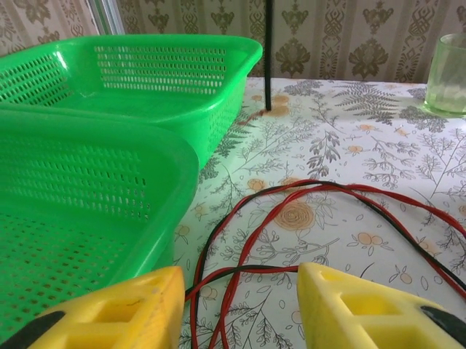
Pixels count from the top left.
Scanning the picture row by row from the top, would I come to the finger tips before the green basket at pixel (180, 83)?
No.

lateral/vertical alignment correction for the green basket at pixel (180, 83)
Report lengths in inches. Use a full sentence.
To face the green basket at pixel (180, 83) head-on, the hand should translate 3.8 inches to the left and 0.1 inches up.

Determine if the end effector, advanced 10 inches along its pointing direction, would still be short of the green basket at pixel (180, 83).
yes

